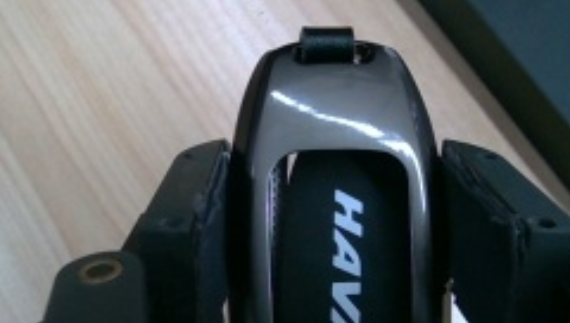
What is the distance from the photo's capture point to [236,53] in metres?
0.216

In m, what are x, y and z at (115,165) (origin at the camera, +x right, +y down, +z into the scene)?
(-0.067, 0.001, 0.205)

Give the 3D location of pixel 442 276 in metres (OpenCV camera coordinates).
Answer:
(0.028, 0.020, 0.090)

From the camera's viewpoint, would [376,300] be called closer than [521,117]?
Yes

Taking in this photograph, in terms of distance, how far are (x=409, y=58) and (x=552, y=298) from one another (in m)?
0.162

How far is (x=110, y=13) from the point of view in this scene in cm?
21.6

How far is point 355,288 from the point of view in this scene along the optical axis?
0.286ft

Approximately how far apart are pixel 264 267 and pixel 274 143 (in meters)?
0.021

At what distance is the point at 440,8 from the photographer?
0.704 ft

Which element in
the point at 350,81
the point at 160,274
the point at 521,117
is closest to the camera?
the point at 160,274

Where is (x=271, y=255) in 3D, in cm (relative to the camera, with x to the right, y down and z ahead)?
(-0.2, 1.6, 8.9)

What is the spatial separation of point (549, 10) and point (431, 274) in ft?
0.618

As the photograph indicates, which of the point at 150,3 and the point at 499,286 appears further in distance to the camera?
the point at 150,3

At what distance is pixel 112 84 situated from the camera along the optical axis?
21.1 cm

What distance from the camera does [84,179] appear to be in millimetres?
203

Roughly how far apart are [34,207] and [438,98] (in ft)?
0.552

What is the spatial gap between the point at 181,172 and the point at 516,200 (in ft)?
0.177

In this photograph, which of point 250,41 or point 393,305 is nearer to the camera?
point 393,305

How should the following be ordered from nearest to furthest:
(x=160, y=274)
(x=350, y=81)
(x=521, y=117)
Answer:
1. (x=160, y=274)
2. (x=350, y=81)
3. (x=521, y=117)

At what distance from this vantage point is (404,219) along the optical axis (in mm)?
88

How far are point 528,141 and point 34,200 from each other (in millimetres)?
202

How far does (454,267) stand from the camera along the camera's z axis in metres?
0.089

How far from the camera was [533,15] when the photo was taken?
0.225m
